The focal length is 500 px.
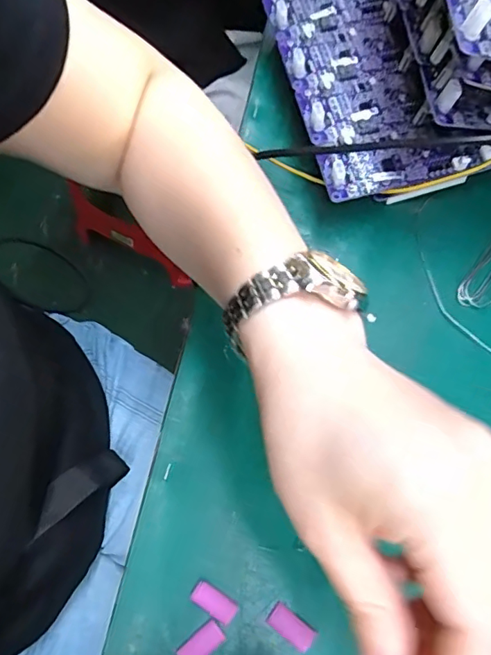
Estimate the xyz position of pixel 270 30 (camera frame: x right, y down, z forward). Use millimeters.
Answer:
(17, -217, 404)

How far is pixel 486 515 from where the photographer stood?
5.63 inches

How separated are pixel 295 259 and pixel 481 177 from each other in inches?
9.78

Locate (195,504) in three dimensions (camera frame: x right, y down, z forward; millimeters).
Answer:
(-29, 103, 274)

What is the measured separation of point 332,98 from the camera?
1.188 ft

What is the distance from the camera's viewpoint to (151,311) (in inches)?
48.76

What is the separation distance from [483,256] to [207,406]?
0.213m

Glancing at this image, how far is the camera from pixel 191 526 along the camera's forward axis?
10.54 inches

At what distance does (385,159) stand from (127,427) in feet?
0.969

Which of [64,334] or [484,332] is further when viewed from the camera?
[64,334]

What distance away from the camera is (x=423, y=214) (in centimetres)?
36.8

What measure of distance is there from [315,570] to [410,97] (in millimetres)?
308

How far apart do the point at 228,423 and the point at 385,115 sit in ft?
0.764

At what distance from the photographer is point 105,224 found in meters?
1.135

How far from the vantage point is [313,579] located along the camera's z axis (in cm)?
25.7

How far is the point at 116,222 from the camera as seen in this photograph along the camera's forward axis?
1.129 meters

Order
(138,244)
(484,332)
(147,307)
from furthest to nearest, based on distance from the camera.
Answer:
(147,307), (138,244), (484,332)

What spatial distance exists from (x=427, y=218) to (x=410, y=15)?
0.126 metres

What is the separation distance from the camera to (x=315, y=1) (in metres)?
0.403

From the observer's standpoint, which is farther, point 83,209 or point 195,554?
point 83,209

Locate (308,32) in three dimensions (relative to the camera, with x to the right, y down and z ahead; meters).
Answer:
(0.044, -0.209, 0.392)

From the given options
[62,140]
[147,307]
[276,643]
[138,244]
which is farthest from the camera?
[147,307]

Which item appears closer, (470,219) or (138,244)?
(470,219)
